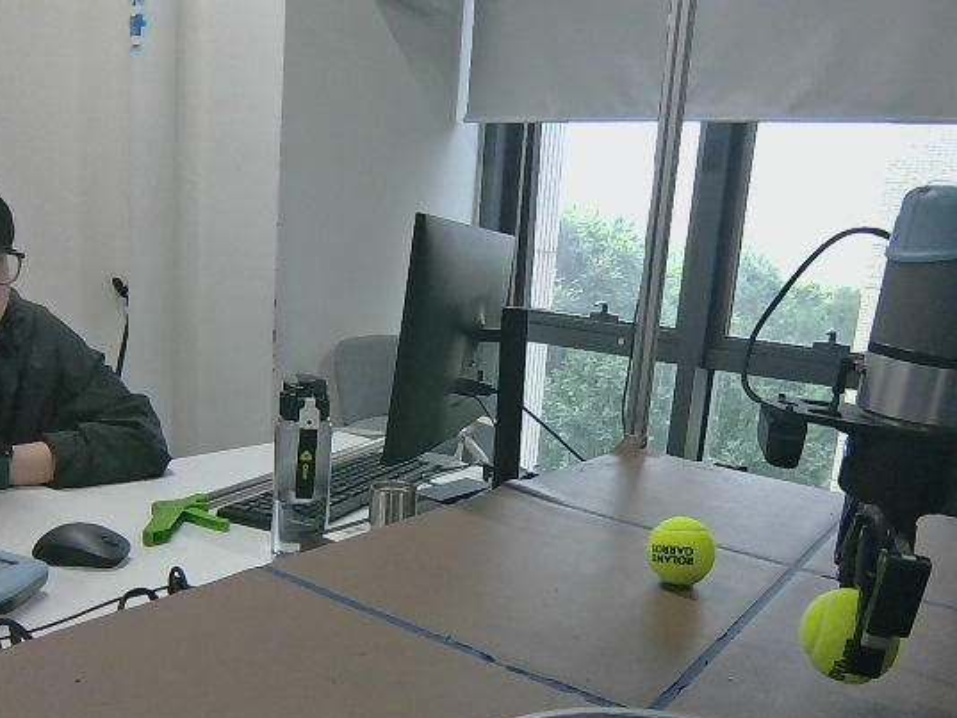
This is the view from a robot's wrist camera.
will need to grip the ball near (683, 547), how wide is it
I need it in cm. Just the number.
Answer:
6.6
